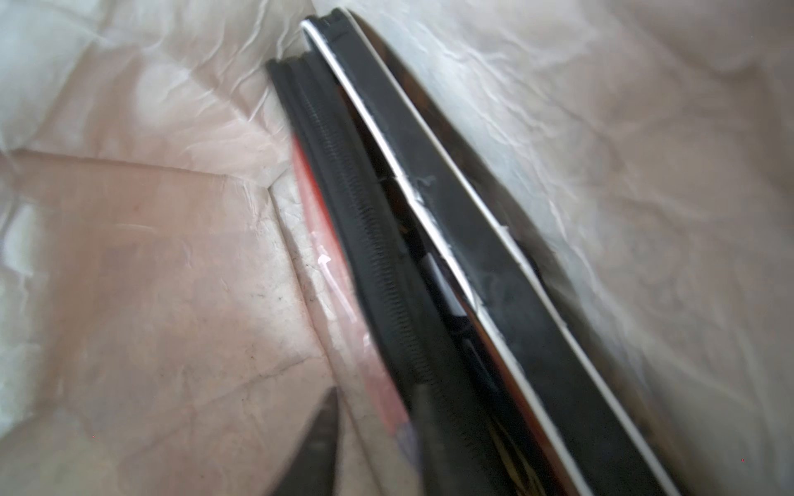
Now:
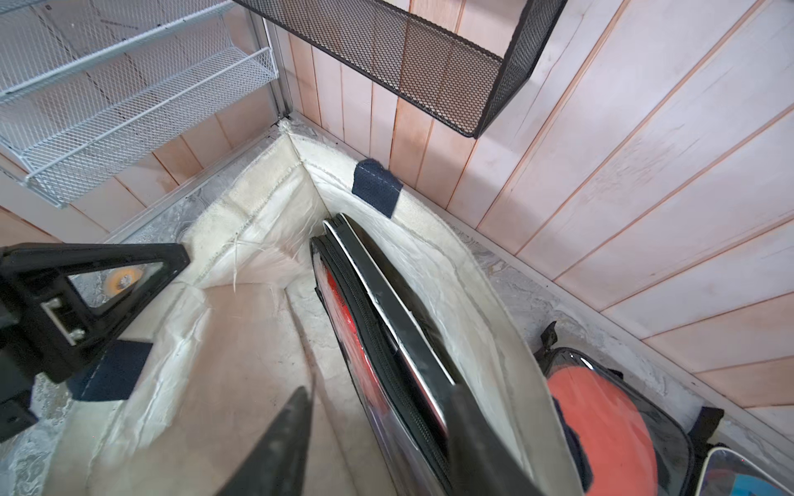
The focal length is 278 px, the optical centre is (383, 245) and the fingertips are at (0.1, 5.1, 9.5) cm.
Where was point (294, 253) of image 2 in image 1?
[252, 107]
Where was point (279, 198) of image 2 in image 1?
out of view
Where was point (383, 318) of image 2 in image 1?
[426, 231]
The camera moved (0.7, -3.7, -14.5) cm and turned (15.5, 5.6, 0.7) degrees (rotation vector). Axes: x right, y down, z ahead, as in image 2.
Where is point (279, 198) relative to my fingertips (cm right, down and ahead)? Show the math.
In image 1: out of view, so can't triangulate
Depth by eye ≈ 22.2 cm
Right of the camera ≈ -8.3 cm
Down from the camera ≈ -3.5 cm
Offset = (right, down, depth) − fingertips = (-8.3, -3.5, 22.2) − (0.1, 5.1, 9.5) = (-8.4, -8.6, 12.7) cm
If I closed now, would that point be between the fingertips? no
